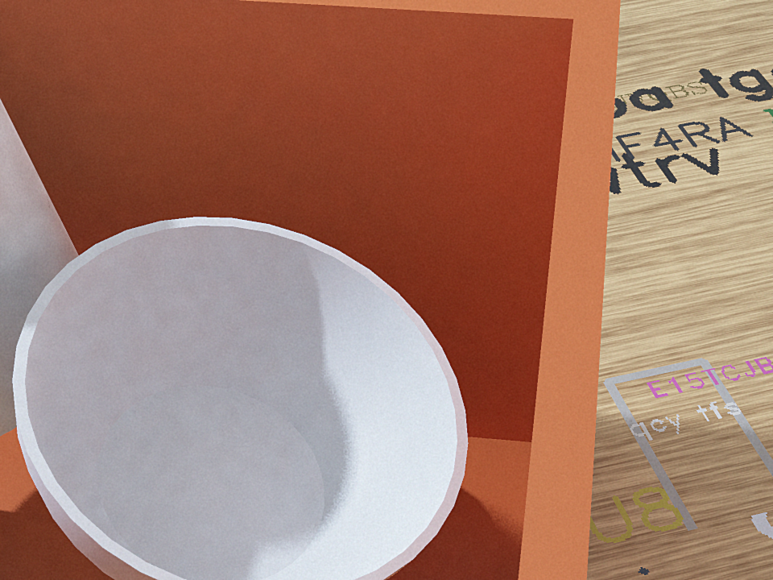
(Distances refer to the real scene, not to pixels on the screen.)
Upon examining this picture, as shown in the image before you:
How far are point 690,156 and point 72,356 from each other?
34.2cm

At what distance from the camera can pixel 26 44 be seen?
0.500 metres

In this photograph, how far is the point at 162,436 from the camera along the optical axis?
468 millimetres

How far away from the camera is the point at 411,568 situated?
535mm

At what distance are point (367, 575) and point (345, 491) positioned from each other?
0.200 feet

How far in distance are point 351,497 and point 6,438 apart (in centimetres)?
16.9

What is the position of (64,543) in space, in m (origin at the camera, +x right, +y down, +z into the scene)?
(-0.104, 0.082, 0.546)

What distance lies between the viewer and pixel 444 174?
510mm

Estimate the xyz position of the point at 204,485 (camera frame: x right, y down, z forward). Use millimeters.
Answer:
(-50, 54, 462)

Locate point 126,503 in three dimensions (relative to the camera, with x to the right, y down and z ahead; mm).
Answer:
(-70, 57, 451)

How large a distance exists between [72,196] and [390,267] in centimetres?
10.4

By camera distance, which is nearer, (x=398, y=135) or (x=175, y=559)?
(x=175, y=559)

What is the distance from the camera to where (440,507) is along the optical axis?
42.8 cm

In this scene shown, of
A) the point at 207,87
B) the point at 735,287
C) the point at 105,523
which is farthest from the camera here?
the point at 735,287

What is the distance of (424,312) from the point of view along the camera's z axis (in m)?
0.547

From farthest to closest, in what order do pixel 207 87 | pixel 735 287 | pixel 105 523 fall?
pixel 735 287, pixel 207 87, pixel 105 523

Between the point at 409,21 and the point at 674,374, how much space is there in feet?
0.636

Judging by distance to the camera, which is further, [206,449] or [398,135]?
[398,135]

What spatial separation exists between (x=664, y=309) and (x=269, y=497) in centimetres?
22.3

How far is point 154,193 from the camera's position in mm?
530

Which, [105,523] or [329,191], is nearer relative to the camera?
[105,523]

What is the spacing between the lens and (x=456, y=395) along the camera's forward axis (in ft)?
1.482

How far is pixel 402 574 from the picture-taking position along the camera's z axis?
21.00 inches
